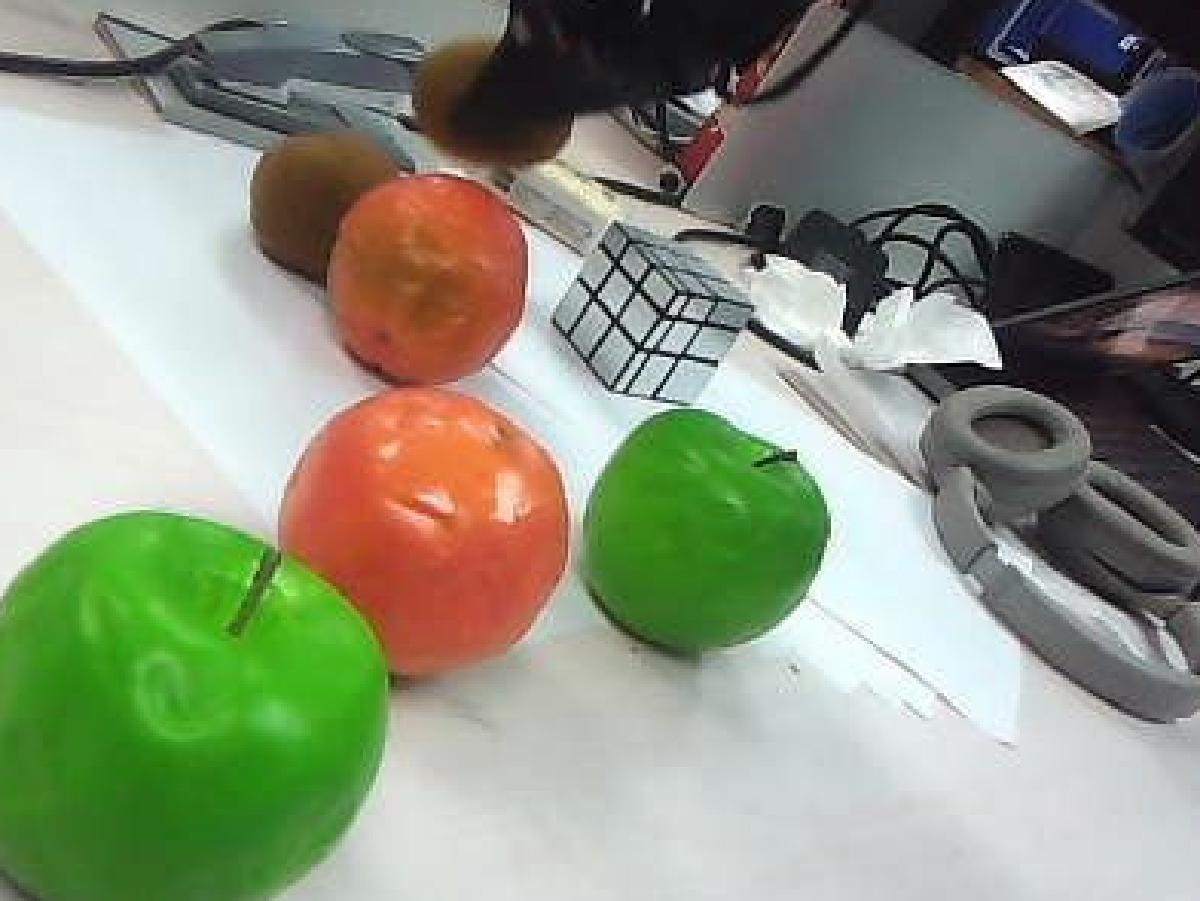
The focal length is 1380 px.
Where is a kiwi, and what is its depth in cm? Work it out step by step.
Position in the image: (306, 184)
Endpoints: (266, 254), (352, 132)
Size in the image = √((352 - 266)² + (254 - 132)²) = 149 px
Real size ≈ 5.9 cm
Depth = focal length × real size / size in the image = 1380 × 5.9 / 149 = 54.6 cm
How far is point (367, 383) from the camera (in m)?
0.52
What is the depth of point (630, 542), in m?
0.45
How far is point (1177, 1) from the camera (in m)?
1.16
